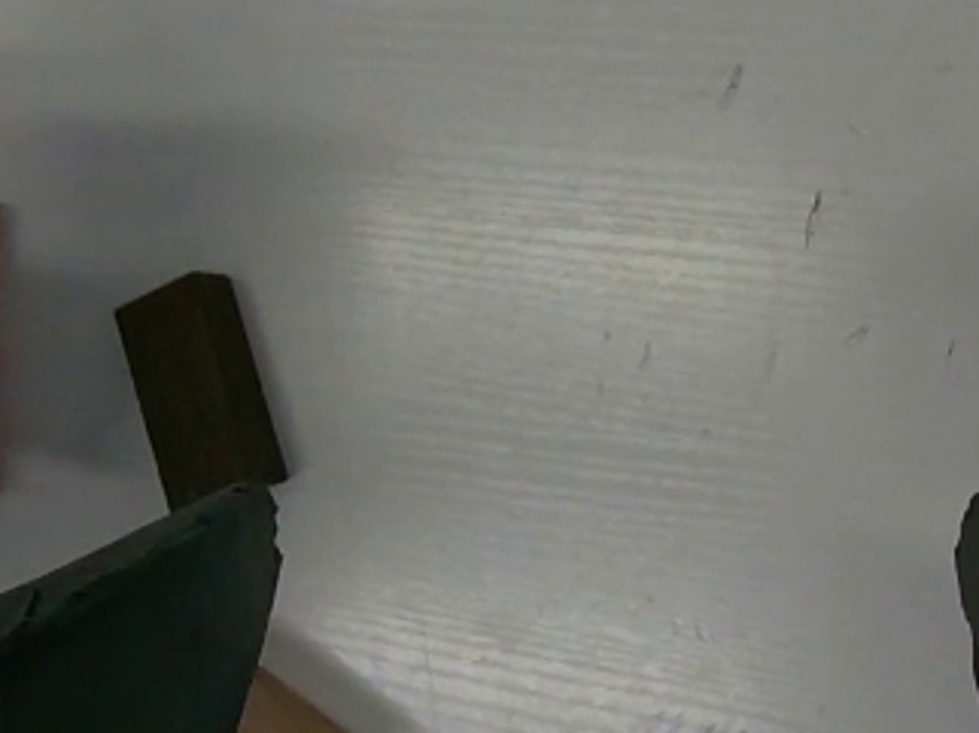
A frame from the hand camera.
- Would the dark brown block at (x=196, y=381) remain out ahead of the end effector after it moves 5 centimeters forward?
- yes
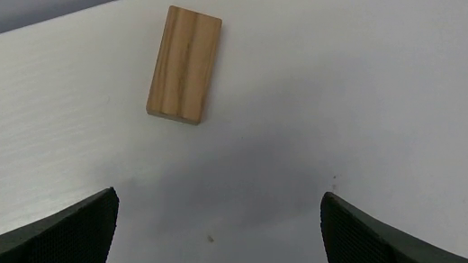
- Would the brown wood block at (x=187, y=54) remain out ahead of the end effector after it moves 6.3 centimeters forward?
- yes
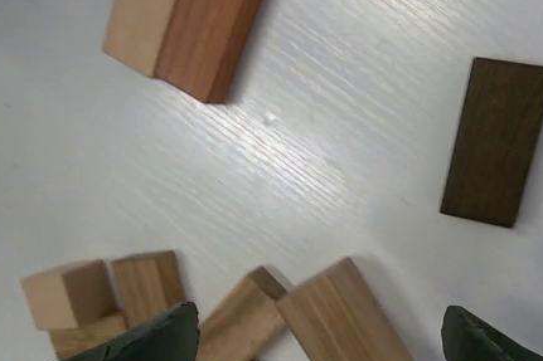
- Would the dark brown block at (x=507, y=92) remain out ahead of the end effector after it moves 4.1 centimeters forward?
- yes
